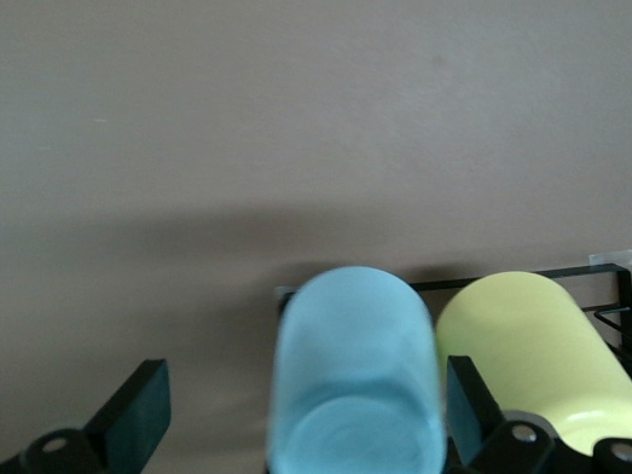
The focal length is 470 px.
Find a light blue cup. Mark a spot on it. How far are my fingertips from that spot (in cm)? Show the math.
Where the fingertips would meet: pixel (310, 366), depth ≈ 16.4 cm
Light blue cup: pixel (354, 370), depth ≈ 16.4 cm
Forward = object depth - fingertip depth = 16.4 - 16.4 = 0.0 cm
Right of the fingertips ≈ 1.6 cm
Down from the fingertips ≈ 0.1 cm
Total distance = sqrt(forward^2 + right^2 + down^2) = sqrt(0.0^2 + 1.6^2 + 0.1^2) = 1.6 cm
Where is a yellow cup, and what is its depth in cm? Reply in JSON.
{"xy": [548, 358], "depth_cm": 17.5}
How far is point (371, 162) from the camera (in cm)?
30.7
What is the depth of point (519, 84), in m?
0.305
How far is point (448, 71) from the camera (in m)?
0.303
